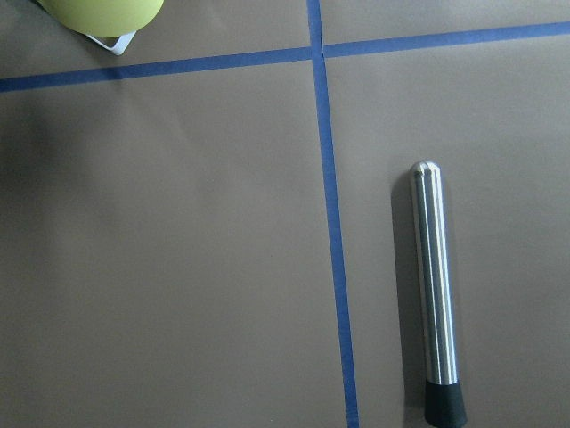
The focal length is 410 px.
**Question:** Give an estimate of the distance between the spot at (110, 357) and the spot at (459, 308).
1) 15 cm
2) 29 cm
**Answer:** 2

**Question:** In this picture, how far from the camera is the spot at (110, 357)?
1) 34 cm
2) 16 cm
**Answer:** 1

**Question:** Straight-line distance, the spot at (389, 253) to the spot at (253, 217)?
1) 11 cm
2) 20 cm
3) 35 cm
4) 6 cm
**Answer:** 1

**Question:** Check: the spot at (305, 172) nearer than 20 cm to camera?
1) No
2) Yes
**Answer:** 1

